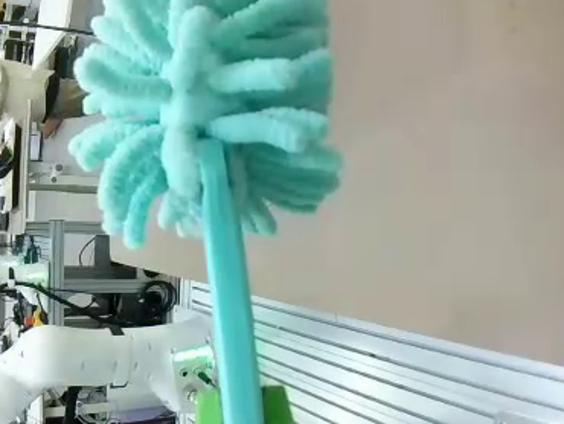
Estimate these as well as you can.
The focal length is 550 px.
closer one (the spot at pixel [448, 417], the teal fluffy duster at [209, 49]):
The teal fluffy duster at [209, 49].
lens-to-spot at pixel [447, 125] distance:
0.460 m.
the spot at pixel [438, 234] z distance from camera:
0.460 m.
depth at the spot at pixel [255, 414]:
0.118 m.
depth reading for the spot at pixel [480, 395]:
0.565 m.
